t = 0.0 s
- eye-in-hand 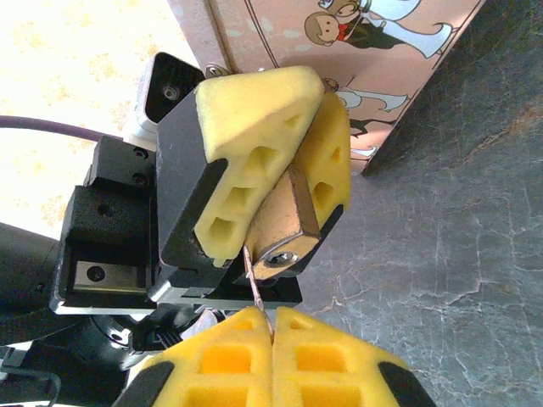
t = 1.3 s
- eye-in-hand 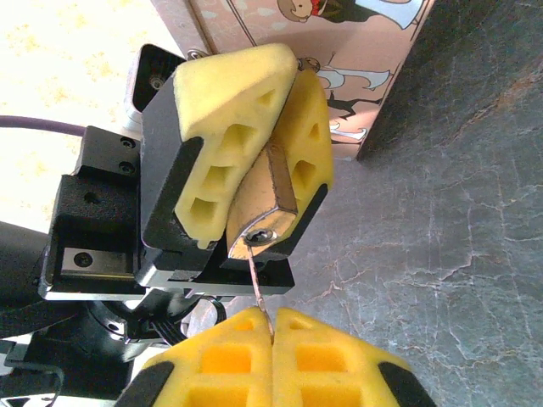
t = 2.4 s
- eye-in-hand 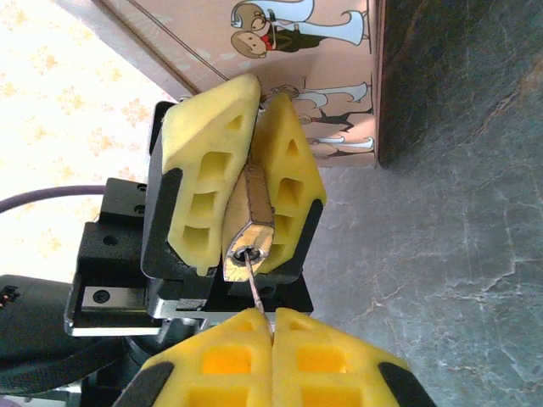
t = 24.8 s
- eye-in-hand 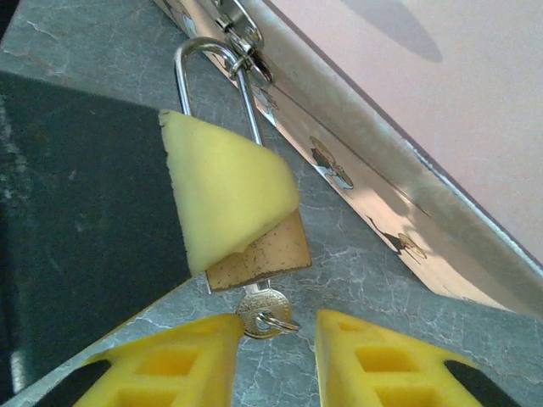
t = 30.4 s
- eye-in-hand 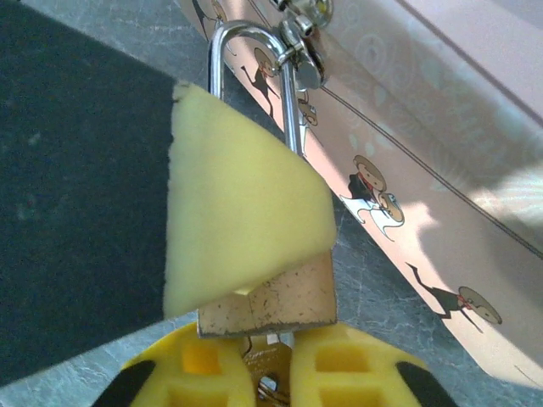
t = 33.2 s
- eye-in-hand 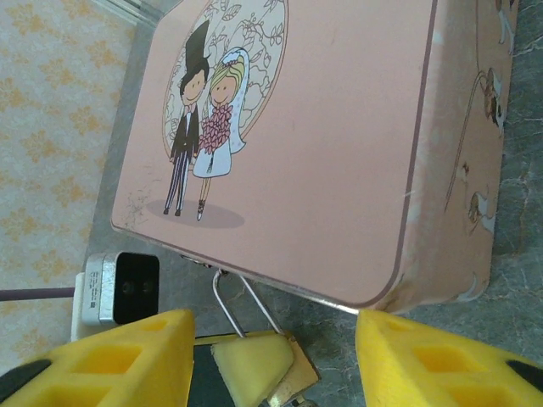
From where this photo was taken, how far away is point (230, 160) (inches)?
About 6.2 inches.
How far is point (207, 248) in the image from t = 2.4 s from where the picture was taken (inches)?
4.5 inches, roughly.
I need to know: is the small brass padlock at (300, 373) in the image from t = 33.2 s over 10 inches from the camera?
no
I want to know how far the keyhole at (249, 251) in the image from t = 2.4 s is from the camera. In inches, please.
It's roughly 4.1 inches from the lens.
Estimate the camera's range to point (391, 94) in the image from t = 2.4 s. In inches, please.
9.1 inches, roughly.
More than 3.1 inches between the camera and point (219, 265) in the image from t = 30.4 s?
no
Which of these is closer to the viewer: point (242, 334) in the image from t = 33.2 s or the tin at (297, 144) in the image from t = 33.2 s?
The tin at (297, 144) in the image from t = 33.2 s, I think.
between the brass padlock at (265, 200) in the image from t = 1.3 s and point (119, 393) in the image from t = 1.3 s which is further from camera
Probably point (119, 393) in the image from t = 1.3 s.
